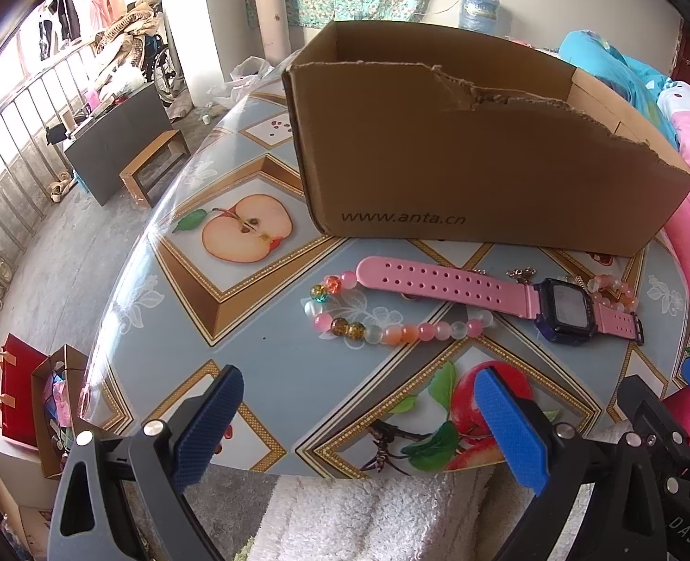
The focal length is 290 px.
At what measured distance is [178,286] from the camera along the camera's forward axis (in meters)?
0.17

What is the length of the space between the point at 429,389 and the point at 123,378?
0.631ft

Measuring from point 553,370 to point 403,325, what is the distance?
100mm

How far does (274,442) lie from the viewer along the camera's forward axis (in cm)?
12.5

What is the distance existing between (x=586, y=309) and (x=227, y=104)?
1782 millimetres

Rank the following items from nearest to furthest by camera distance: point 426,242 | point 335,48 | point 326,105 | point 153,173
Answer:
point 326,105 → point 426,242 → point 335,48 → point 153,173

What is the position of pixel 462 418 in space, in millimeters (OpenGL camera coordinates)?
(60, -71, -126)

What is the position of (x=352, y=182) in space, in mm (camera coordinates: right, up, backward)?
(4, 53, -147)

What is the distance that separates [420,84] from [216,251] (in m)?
0.16

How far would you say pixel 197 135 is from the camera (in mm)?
1230

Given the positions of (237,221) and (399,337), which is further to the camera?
(237,221)

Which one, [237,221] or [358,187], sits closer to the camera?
[358,187]

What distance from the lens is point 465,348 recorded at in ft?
0.48

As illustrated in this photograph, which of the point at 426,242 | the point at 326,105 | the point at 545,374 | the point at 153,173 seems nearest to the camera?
the point at 326,105

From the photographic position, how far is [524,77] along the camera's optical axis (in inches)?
8.78

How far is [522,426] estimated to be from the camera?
0.218 feet

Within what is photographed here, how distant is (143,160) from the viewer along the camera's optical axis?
84.5 centimetres

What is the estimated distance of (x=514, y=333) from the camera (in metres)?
0.15

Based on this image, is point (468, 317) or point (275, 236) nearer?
point (468, 317)

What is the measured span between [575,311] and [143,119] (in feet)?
5.13

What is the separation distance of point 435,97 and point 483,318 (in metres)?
0.12

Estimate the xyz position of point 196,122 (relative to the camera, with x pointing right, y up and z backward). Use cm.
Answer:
(-88.0, 93.4, -133.0)

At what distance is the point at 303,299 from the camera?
16.6cm
